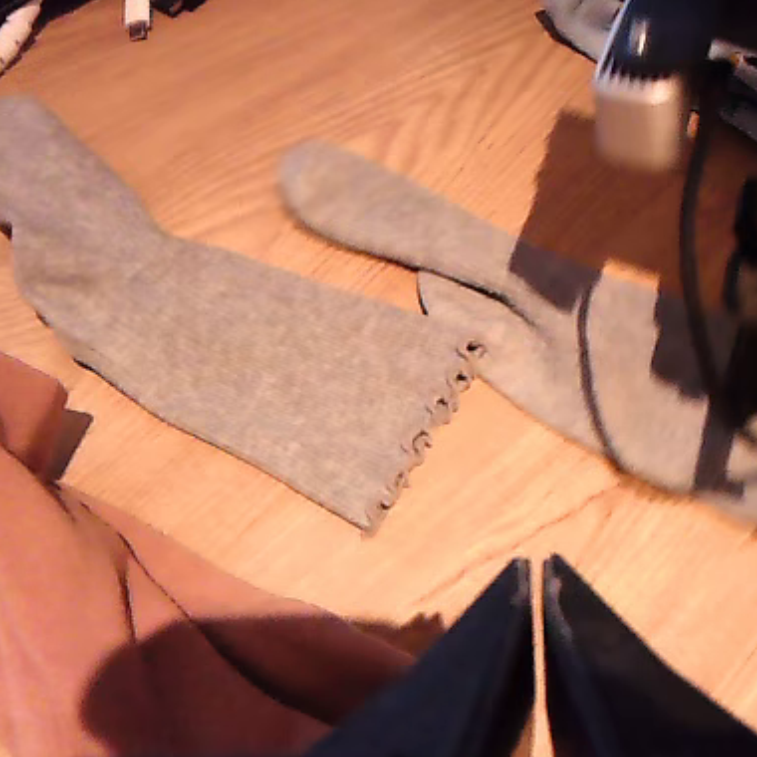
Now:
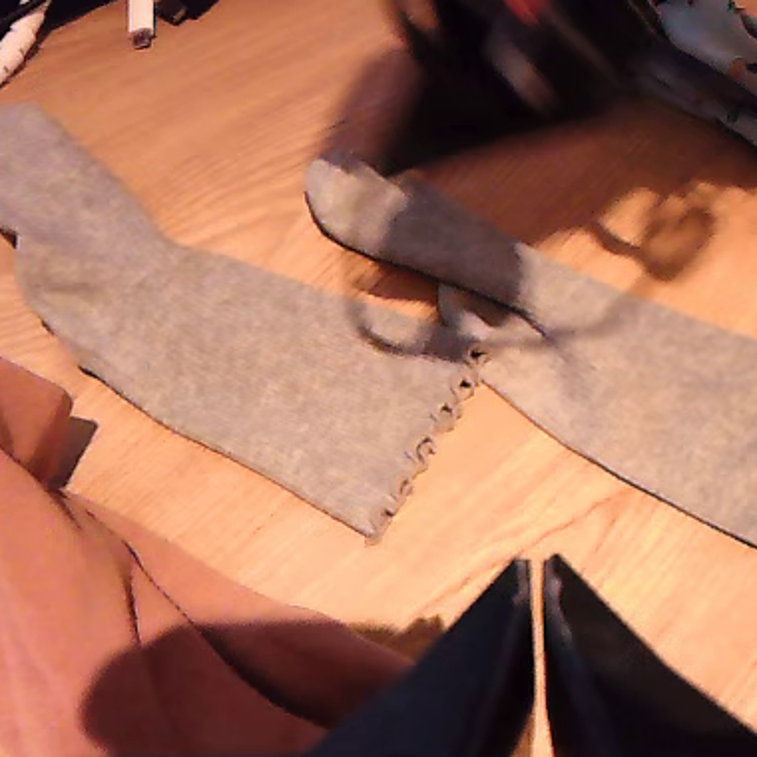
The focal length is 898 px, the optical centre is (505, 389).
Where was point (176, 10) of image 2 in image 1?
[172, 2]
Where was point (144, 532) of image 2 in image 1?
[139, 525]
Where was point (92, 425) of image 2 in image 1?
[87, 417]
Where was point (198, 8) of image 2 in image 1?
[194, 0]
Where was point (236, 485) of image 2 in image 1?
[231, 477]
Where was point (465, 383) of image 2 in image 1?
[461, 376]
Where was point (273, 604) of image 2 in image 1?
[269, 597]
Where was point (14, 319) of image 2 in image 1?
[10, 311]
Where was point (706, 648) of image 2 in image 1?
[701, 641]
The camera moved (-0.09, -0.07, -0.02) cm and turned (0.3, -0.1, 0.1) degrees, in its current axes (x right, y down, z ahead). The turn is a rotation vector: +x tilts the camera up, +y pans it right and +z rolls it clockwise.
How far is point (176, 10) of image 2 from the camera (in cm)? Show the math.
Match in image 1: (172, 2)
Lens distortion: small
Without the rotation = (172, 2) rotated by (-0.3, 0.1, -0.1) degrees = (174, 8)
Disparity in x = 174 - 176 = -2 px, too small to triangulate
Depth by eye ≈ 43.4 cm
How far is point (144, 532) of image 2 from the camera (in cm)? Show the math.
Match in image 1: (139, 525)
Lens distortion: small
Without the rotation = (139, 525) rotated by (-0.3, 0.1, -0.1) degrees = (141, 530)
Disparity in x = 141 - 144 = -3 px, too small to triangulate
Depth by eye ≈ 30.2 cm
